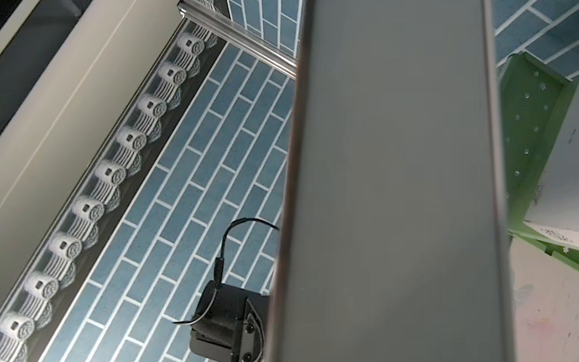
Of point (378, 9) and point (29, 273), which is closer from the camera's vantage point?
point (378, 9)

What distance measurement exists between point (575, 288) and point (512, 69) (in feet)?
1.41

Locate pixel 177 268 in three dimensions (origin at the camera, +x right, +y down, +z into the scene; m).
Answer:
(-0.224, 0.175, 0.861)

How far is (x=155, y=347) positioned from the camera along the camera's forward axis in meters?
0.84

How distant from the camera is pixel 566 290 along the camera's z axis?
613 mm

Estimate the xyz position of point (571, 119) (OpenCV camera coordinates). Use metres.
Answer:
(0.272, -0.055, 0.315)

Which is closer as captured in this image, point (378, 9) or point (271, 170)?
point (378, 9)

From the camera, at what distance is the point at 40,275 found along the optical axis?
85.3 cm

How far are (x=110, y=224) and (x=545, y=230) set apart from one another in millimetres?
816

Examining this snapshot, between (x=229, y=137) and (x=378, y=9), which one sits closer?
(x=378, y=9)

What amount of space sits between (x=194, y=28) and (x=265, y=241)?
0.49 meters

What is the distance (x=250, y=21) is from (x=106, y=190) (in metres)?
0.45

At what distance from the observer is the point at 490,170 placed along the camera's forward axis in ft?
0.21

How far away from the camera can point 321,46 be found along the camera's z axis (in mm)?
72

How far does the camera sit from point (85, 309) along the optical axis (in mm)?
849

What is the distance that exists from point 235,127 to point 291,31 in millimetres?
244

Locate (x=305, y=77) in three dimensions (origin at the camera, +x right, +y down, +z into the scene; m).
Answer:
(0.004, -0.018, 0.071)

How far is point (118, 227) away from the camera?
0.87m

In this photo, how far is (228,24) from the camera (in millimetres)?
899

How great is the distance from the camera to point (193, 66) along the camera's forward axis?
91.4 cm

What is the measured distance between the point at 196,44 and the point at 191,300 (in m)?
0.54
